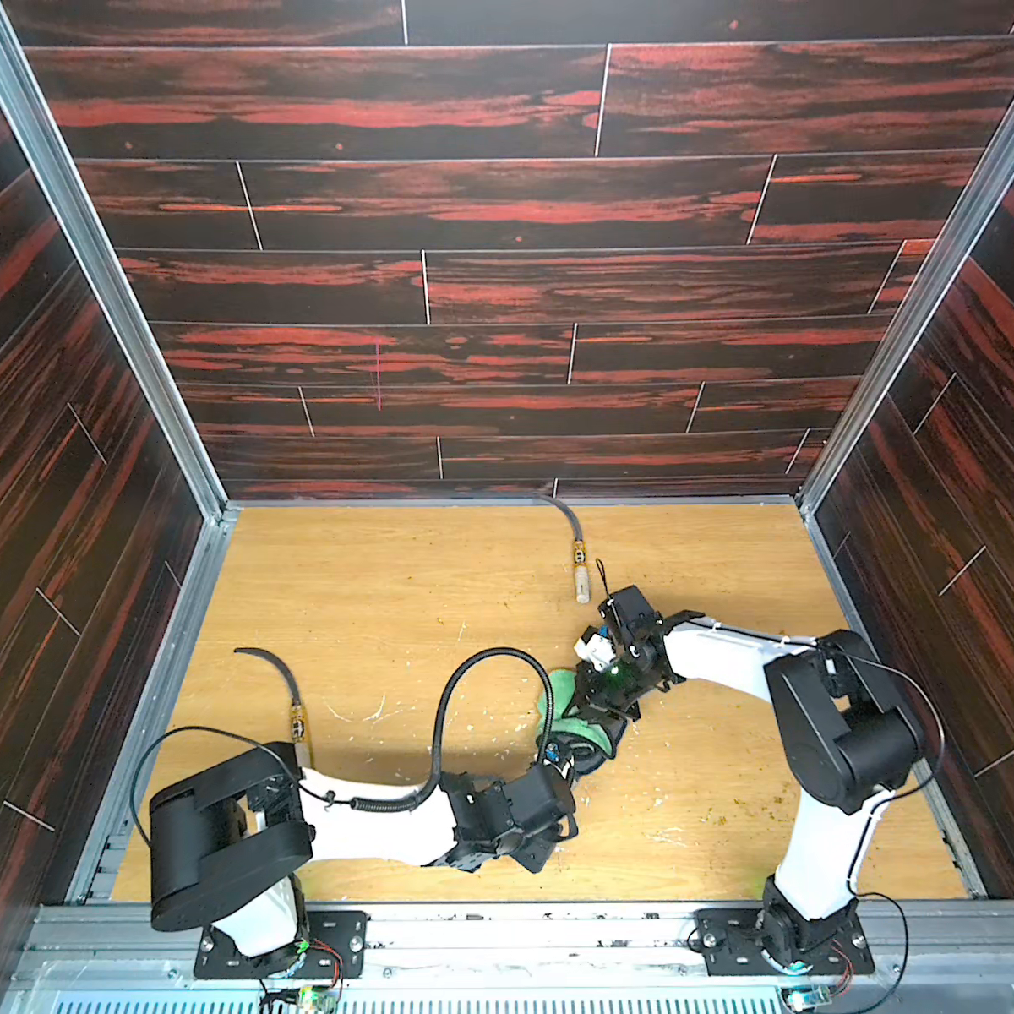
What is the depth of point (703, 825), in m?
0.846
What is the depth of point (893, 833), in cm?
83.5
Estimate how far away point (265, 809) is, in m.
0.489
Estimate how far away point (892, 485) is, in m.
1.001
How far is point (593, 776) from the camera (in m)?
0.874
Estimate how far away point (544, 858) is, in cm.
73.1
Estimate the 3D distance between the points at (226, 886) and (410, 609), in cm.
67.3
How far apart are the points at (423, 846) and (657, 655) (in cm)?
34.5
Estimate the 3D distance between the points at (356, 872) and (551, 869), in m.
0.256
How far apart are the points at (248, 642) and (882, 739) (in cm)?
88.4
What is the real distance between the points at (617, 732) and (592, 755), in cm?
6.4
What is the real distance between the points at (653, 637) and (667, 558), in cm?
45.5
